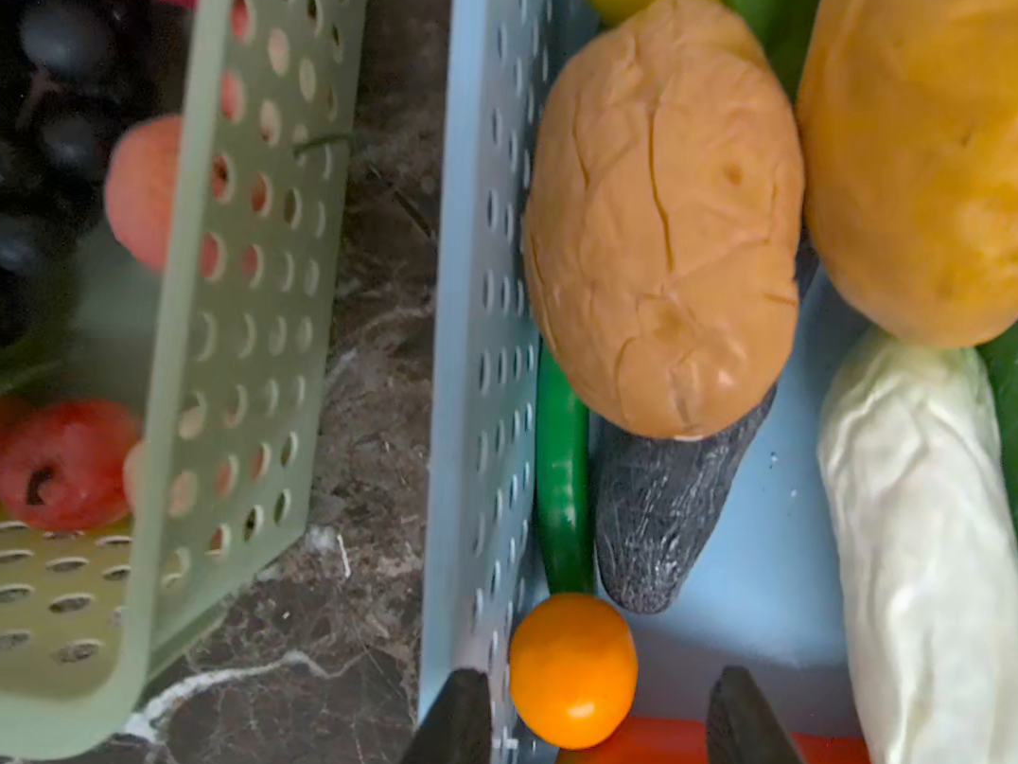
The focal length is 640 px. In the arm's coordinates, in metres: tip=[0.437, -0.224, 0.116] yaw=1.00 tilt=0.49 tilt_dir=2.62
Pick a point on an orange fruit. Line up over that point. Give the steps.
Orange fruit: at (570, 643)
Where the gripper would land: (599, 564)
Error right in the picture ≈ -0.007 m
Error up in the picture ≈ -0.015 m
Picture right, in the arm's axes = (cos(yaw), sin(yaw)) = (cos(1.00), sin(1.00)) = (0.540, 0.841)
Picture up, in the arm's axes = (-sin(yaw), cos(yaw)) = (-0.841, 0.540)
Move = error right * picture right + error up * picture up = -0.007 * (0.540, 0.841) + (-0.015) * (-0.841, 0.540) = (0.009, -0.014) m
Target = tip + move = (0.437, -0.224) + (0.009, -0.014) = (0.446, -0.238) m
Length of the move = sqrt(0.009^2 + (-0.014)^2) = 0.017 m
Already lined up (within 0.02 m)? 0.017 < 0.02, so yes
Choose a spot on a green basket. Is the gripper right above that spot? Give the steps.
Green basket: at (15, 666)
Where the gripper would land: (599, 564)
Error right in the picture ≈ -0.111 m
Error up in the picture ≈ -0.005 m
Picture right, in the arm's axes = (cos(yaw), sin(yaw)) = (cos(1.00), sin(1.00)) = (0.540, 0.841)
Picture up, in the arm's axes = (-sin(yaw), cos(yaw)) = (-0.841, 0.540)
Move = error right * picture right + error up * picture up = -0.111 * (0.540, 0.841) + (-0.005) * (-0.841, 0.540) = (-0.056, -0.096) m
Target = tip + move = (0.437, -0.224) + (-0.056, -0.096) = (0.381, -0.320) m
Length of the move = sqrt((-0.056)^2 + (-0.096)^2) = 0.111 m
Lined up (within 0.02 m)? 0.111 >= 0.02, so no
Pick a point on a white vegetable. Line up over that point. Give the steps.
White vegetable: at (942, 647)
Where the gripper would land: (599, 564)
Error right in the picture ≈ 0.075 m
Error up in the picture ≈ -0.010 m
Picture right, in the arm's axes = (cos(yaw), sin(yaw)) = (cos(1.00), sin(1.00)) = (0.540, 0.841)
Picture up, in the arm's axes = (-sin(yaw), cos(yaw)) = (-0.841, 0.540)
Move = error right * picture right + error up * picture up = 0.075 * (0.540, 0.841) + (-0.010) * (-0.841, 0.540) = (0.049, 0.058) m
Target = tip + move = (0.437, -0.224) + (0.049, 0.058) = (0.486, -0.166) m
Length of the move = sqrt(0.049^2 + 0.058^2) = 0.076 m
Already lined up (within 0.02 m)? 0.076 >= 0.02, so no
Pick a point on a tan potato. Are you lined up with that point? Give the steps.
Tan potato: at (665, 186)
Where the gripper would land: (599, 564)
Error right in the picture ≈ 0.014 m
Error up in the picture ≈ 0.079 m
Picture right, in the arm's axes = (cos(yaw), sin(yaw)) = (cos(1.00), sin(1.00)) = (0.540, 0.841)
Picture up, in the arm's axes = (-sin(yaw), cos(yaw)) = (-0.841, 0.540)
Move = error right * picture right + error up * picture up = 0.014 * (0.540, 0.841) + 0.079 * (-0.841, 0.540) = (-0.059, 0.054) m
Target = tip + move = (0.437, -0.224) + (-0.059, 0.054) = (0.378, -0.170) m
Length of the move = sqrt((-0.059)^2 + 0.054^2) = 0.080 m
Lined up (within 0.02 m)? 0.080 >= 0.02, so no
